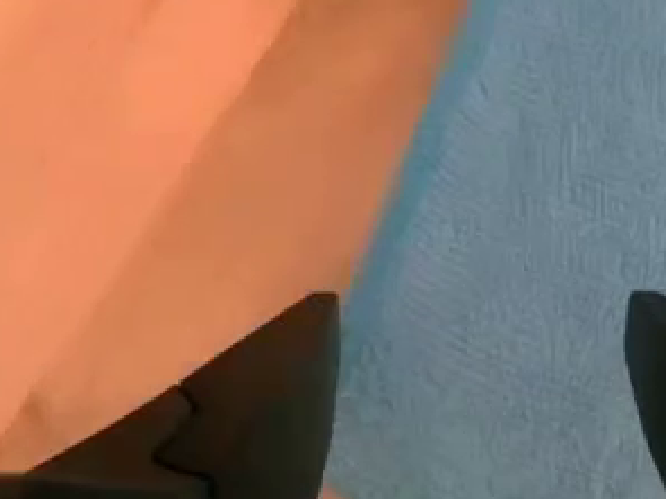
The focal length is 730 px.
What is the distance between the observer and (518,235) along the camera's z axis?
5.17 inches

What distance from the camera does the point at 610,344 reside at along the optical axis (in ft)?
0.42

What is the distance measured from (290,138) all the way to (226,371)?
0.07m

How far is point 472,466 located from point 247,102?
78mm

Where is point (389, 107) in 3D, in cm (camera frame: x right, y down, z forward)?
(1.1, -2.7, 13.7)

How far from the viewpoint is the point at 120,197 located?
5.59 inches

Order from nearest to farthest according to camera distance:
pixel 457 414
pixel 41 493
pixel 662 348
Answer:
pixel 41 493
pixel 662 348
pixel 457 414

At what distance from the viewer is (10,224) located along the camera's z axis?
0.14 metres

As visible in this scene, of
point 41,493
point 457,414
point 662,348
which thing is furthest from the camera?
point 457,414

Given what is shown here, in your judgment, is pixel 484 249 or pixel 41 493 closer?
pixel 41 493

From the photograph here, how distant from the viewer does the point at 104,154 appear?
14.3 centimetres

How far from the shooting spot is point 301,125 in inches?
5.47

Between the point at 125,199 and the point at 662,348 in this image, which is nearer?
the point at 662,348

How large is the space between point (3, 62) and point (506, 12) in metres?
0.10

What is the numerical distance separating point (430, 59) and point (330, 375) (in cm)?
6.8

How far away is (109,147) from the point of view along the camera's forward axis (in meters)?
0.14

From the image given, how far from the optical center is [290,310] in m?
0.10

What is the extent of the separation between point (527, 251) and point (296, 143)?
4.7cm

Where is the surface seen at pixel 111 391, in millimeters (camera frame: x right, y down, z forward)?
(-39, 25, 138)

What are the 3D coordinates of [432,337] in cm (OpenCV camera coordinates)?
(1.8, 1.6, 13.2)

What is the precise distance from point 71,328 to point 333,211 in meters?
0.05

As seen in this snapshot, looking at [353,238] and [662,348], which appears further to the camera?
[353,238]

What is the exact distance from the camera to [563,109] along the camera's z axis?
133 mm
